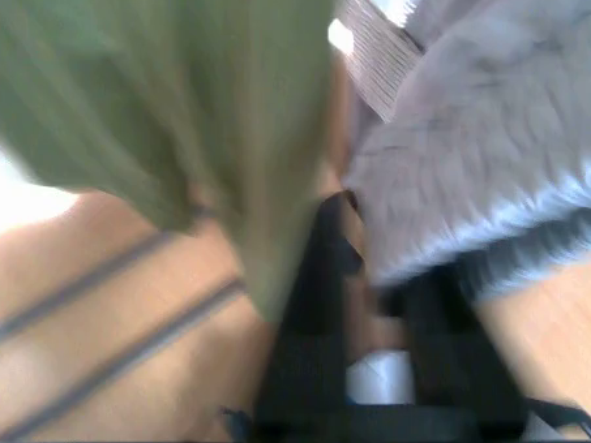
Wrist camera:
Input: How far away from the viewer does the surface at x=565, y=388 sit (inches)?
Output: 28.4 inches.
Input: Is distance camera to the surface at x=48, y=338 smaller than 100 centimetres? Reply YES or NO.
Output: YES.
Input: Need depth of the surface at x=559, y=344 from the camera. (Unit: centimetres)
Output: 75.0 centimetres.
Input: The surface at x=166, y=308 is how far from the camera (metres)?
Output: 0.724 metres.
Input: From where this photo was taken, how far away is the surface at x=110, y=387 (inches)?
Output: 26.5 inches.
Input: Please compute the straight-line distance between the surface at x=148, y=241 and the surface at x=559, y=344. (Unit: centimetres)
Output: 77.8 centimetres.
